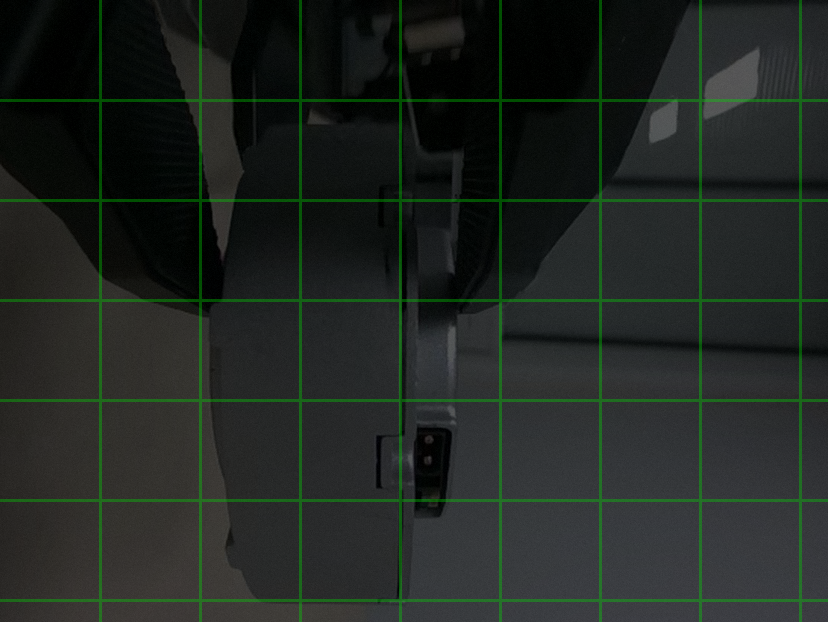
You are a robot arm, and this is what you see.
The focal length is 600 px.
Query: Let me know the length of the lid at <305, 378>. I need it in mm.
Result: 85
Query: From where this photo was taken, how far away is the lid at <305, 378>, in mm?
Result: 91
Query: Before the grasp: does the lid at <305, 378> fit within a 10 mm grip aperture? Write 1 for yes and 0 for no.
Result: 0
